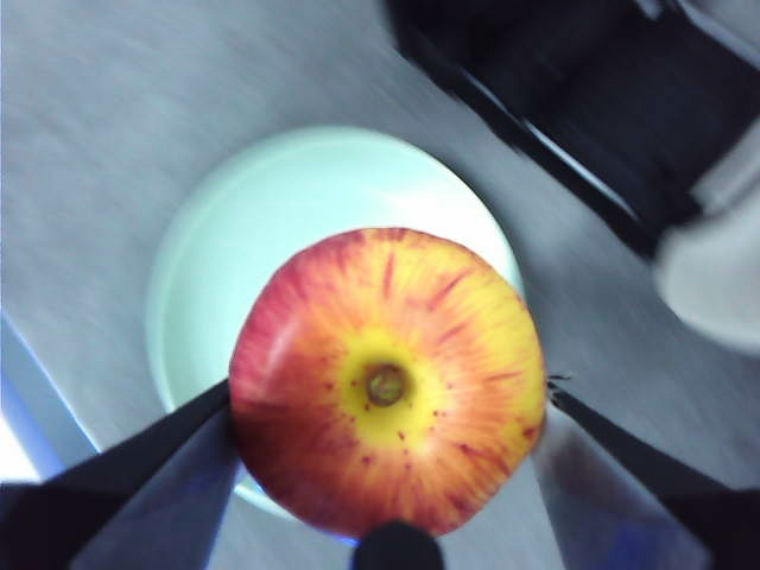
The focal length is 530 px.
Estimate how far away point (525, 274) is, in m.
0.288
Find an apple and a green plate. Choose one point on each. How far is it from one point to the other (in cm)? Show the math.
Apple: pixel (388, 379), depth ≈ 11.4 cm
Green plate: pixel (310, 184), depth ≈ 30.6 cm
Difference across the image ≈ 8.9 cm
Depth difference = 30.6 - 11.4 = 19.2 cm
Straight-line distance = sqrt(difference across the image^2 + depth difference^2) = sqrt(8.9^2 + 19.2^2) = 21.2 cm
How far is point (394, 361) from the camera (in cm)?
11.3
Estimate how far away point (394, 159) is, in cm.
29.2
